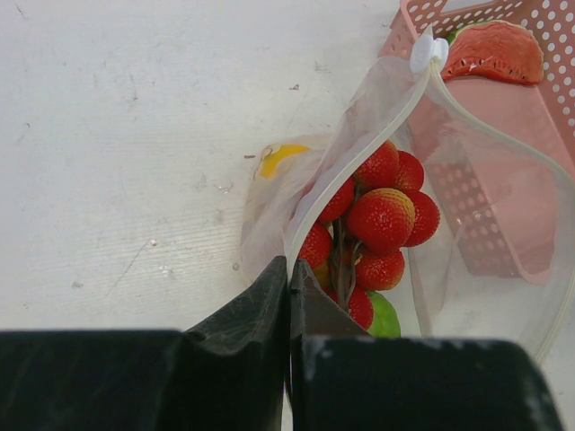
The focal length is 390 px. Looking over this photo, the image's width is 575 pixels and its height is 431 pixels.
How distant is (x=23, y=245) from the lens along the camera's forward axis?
13.44 inches

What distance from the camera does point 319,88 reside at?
0.419 meters

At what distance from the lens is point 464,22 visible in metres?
0.412

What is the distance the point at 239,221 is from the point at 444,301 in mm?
226

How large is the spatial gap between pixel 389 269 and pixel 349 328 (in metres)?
0.168

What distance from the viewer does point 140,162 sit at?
0.372m

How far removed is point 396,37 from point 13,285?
42.2cm

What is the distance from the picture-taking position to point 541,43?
1.461 ft

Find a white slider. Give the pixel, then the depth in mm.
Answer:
(426, 51), 155 mm

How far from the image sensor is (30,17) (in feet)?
1.249

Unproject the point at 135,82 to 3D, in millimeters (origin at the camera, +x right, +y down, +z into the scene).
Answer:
(-148, -130, 386)

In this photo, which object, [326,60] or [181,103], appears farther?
[326,60]

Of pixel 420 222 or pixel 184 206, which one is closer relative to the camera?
pixel 420 222

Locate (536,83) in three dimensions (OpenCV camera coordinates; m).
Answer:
(0.301, -0.160, 0.454)

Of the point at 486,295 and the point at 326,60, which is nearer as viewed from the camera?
the point at 486,295

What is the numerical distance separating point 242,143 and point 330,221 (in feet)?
0.617

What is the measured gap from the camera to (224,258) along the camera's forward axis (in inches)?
14.45

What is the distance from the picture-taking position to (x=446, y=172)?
384mm

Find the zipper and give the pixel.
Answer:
[351, 164]
